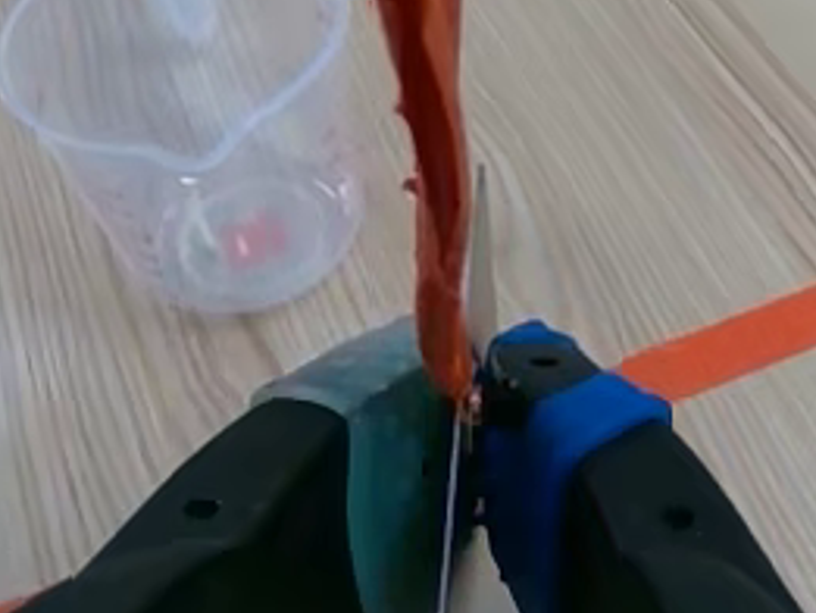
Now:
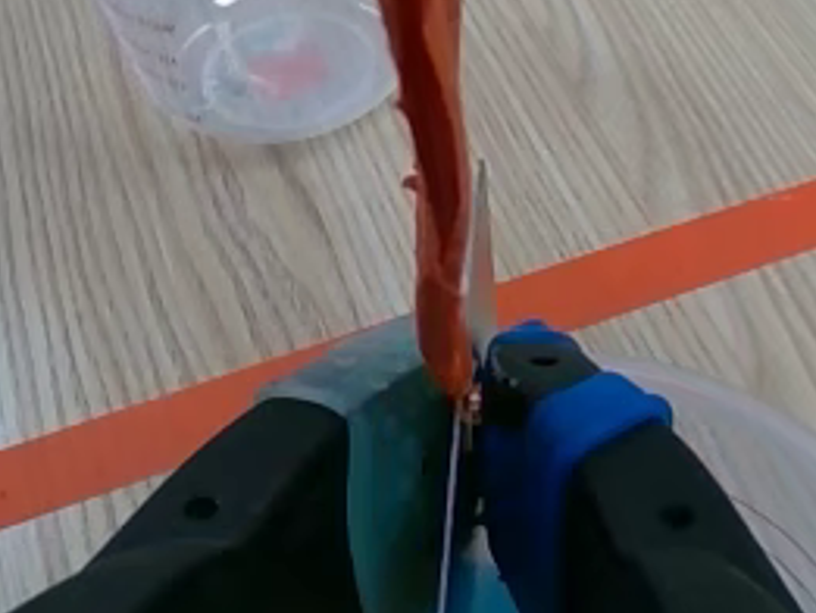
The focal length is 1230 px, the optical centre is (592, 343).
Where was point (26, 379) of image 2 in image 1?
[40, 534]
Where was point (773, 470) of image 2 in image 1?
hidden
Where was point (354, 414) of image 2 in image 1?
on the gripper
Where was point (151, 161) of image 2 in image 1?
[136, 326]
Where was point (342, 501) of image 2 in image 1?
on the gripper
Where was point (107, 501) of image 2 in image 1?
out of view
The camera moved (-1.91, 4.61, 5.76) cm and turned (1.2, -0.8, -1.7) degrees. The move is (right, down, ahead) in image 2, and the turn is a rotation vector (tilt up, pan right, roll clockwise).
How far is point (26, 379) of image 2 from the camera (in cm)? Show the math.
Match in image 1: (40, 534)
Lens distortion: small
Corrected for the turn = (40, 534) rotated by (-1.2, 0.8, 1.7) degrees = (53, 543)
Shift in y = 543 - 379 = 164 px
Pixels from centre = 543 - 343 = 200 px
Depth = (focal length · move down - pixels from centre · move ahead) / shift = (1230 · 4.61 - 200 · 5.76) / 164 = (5670.3 - 1152) / 164 = 4518.3 / 164 = 27.6 cm
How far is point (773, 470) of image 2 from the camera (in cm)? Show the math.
Match in image 1: hidden, so can't triangulate
Depth by eye ≈ 26.3 cm
